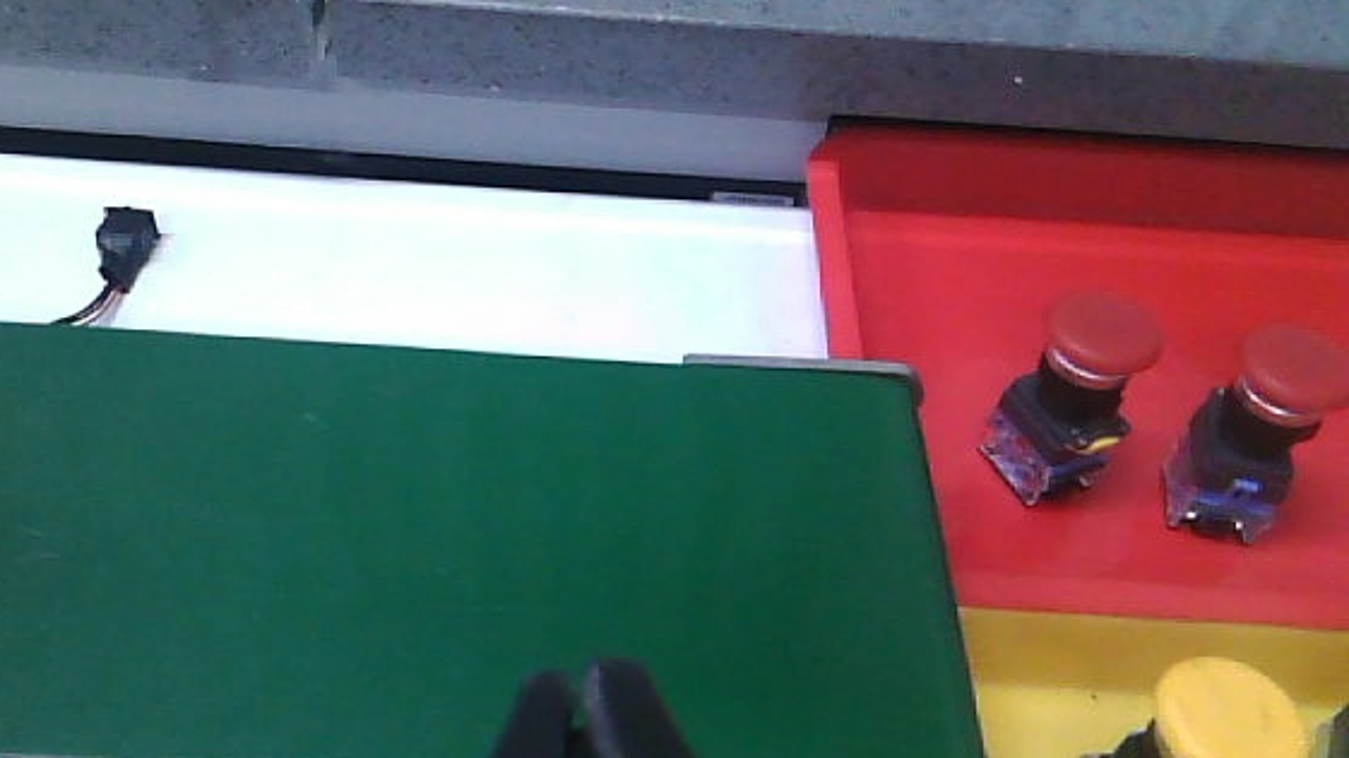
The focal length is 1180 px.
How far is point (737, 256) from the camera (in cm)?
53.2
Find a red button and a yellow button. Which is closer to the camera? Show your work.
Red button: pixel (1104, 333), depth ≈ 39.4 cm
Yellow button: pixel (1229, 727), depth ≈ 30.2 cm
Depths: 30.2 < 39.4
Closer: yellow button
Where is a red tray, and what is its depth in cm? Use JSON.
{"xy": [951, 234], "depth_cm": 54.1}
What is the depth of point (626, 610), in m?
0.33
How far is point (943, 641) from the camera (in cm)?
32.7
